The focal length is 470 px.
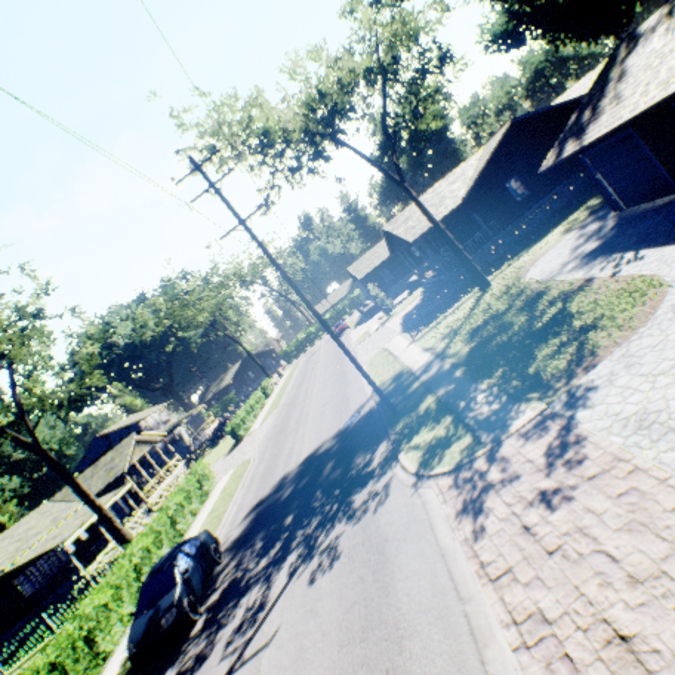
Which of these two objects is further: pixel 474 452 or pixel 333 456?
pixel 333 456

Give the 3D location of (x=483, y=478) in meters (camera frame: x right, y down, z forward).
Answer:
(3.04, 2.86, 10.05)

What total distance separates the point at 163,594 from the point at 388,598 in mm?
9194

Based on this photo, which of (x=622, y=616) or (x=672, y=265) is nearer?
(x=622, y=616)

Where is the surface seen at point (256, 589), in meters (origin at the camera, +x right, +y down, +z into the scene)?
(-2.17, 6.77, 13.71)

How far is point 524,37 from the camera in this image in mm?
40105

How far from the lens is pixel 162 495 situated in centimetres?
5105

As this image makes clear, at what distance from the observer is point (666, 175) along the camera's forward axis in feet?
53.1

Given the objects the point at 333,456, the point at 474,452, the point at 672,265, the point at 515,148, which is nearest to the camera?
the point at 474,452

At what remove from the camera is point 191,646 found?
44.8 feet

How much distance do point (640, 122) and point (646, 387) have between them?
11.7 meters

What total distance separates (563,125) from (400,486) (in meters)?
29.9

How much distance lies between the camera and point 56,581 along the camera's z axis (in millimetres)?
33765

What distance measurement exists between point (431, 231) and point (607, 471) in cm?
4193

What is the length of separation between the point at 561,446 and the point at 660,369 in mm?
2363

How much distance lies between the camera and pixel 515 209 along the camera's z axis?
3179cm

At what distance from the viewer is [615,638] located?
5448mm

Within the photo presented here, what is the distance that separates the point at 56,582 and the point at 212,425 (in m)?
38.7

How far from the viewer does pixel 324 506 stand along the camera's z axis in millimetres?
15296

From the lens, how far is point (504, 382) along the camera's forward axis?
523 inches

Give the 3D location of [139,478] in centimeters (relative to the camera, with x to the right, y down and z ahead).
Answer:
(-2336, 1637, 5890)

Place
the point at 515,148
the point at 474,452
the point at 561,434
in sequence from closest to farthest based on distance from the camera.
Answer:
the point at 561,434
the point at 474,452
the point at 515,148

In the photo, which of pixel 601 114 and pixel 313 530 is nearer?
pixel 313 530
